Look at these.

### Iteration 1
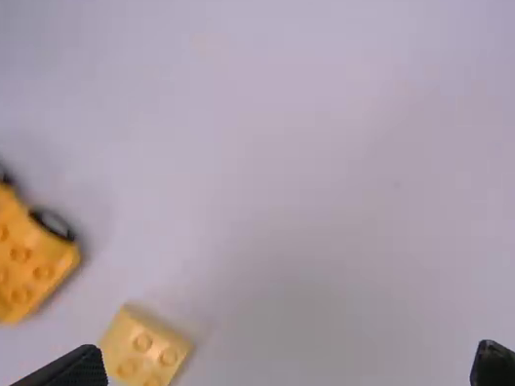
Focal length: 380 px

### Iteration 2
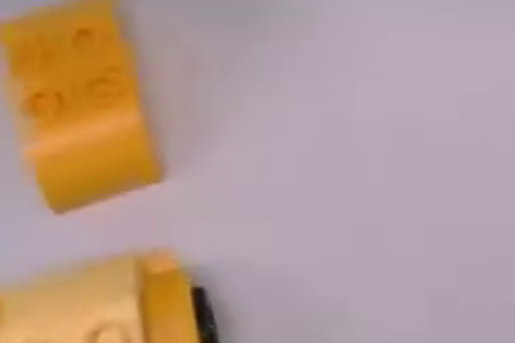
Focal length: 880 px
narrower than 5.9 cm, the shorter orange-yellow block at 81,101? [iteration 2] yes
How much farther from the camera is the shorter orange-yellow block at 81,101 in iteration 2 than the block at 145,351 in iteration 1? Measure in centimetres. 3.5 cm
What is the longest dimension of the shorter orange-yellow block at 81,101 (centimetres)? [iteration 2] 5.6 cm
